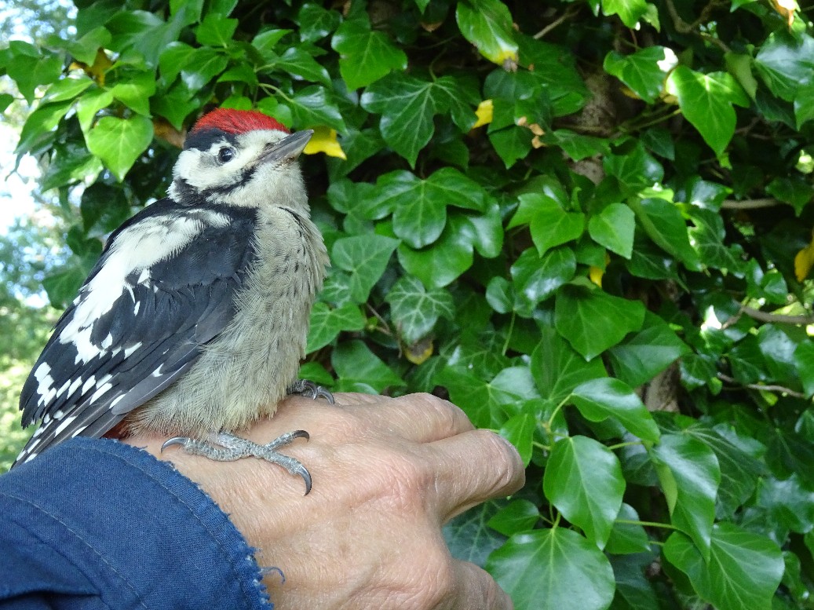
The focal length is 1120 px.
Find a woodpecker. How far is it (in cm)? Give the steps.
Pixel: (194, 305)
Edges: (24, 461), (301, 132)
Size in pixels = √((301 − 24)² + (461 − 132)²) = 430 px
Actual size ≈ 14.5 cm
Depth = focal length × actual size / size in pixels = 1120 × 14.5 / 430 = 37.8 cm
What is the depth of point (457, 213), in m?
0.456
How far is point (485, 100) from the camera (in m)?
0.469
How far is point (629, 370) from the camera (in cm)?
44.0
